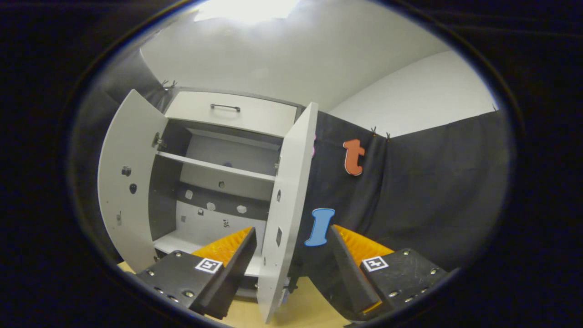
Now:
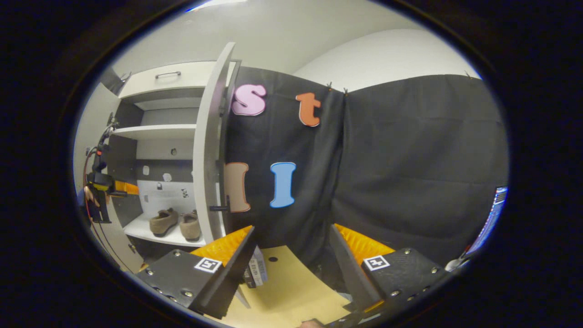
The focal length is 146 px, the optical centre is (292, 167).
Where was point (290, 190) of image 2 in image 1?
[325, 233]
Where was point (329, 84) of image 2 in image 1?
[373, 129]
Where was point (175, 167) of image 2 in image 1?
[219, 199]
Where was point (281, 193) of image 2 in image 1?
[316, 234]
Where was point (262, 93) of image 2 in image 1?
[313, 137]
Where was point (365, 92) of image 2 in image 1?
[407, 139]
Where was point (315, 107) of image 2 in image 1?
[359, 155]
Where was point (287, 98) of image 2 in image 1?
[335, 145]
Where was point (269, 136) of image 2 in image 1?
[315, 182]
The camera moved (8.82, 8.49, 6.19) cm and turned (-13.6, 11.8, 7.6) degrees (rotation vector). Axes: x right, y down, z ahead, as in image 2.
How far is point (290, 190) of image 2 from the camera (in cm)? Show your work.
Same point in image 1: (325, 233)
Lens distortion: too large to triangulate
Estimated depth ≈ 88.9 cm
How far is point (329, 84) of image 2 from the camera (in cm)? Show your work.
Same point in image 1: (373, 129)
Lens distortion: too large to triangulate
Estimated depth ≈ 101.8 cm
